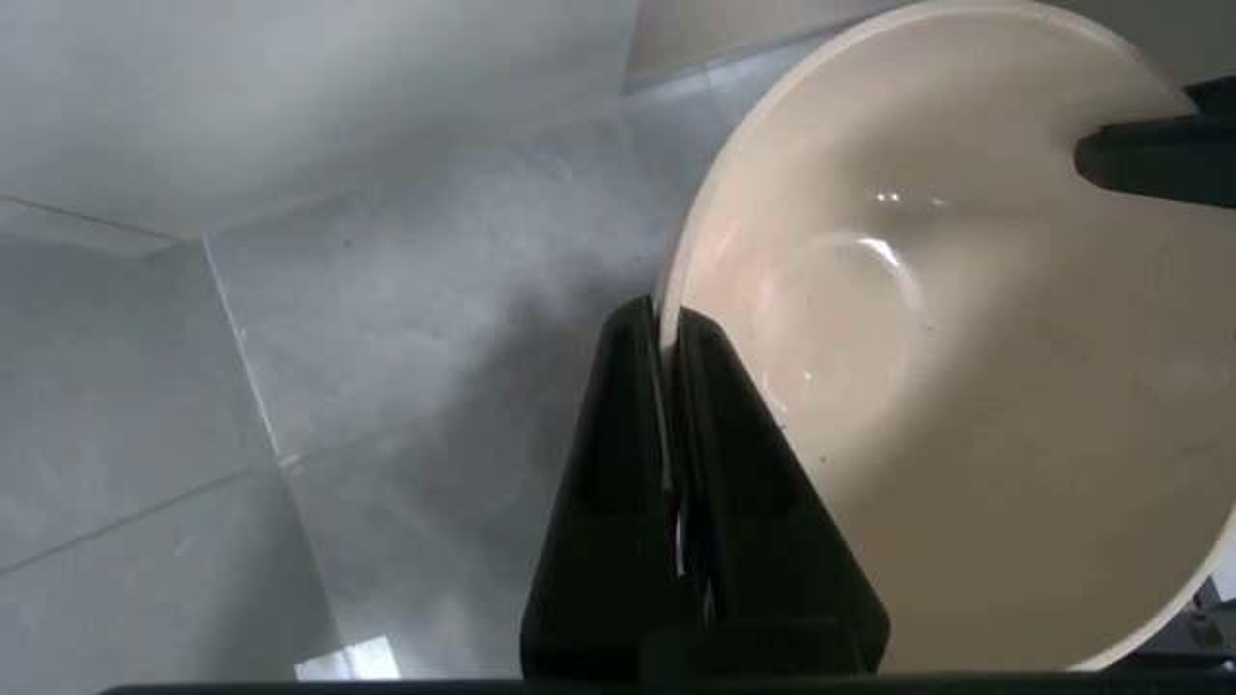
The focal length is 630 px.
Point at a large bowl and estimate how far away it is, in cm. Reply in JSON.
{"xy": [972, 307], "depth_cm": 17.0}
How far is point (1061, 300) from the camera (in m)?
0.16
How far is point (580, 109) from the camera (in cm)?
51.7
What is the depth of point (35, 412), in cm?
39.1
